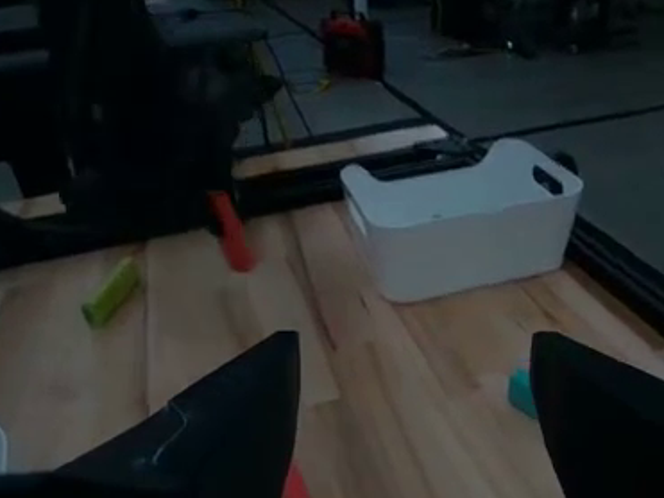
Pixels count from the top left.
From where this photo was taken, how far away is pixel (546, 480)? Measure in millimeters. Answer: about 339mm
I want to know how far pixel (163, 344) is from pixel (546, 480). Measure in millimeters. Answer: about 312mm
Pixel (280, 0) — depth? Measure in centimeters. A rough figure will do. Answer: about 567cm
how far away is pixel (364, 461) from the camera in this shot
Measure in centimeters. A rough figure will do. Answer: about 37cm
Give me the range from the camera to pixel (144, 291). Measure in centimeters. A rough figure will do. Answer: about 56cm
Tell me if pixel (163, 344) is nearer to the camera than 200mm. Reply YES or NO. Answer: NO
